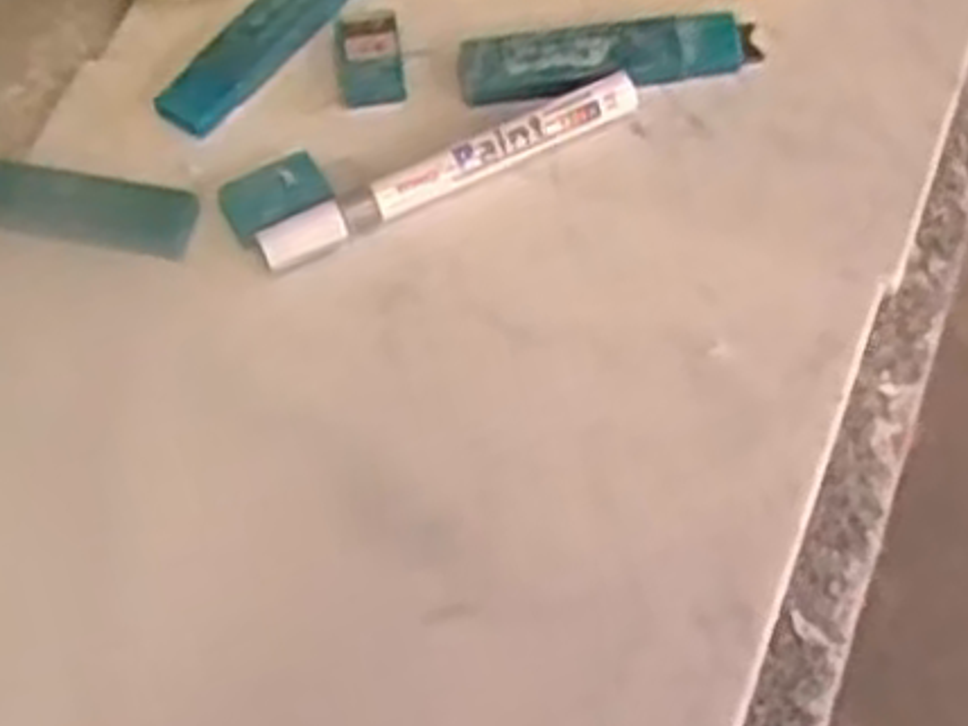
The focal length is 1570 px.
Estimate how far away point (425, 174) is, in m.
0.539
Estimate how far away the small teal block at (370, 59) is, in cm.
57.5
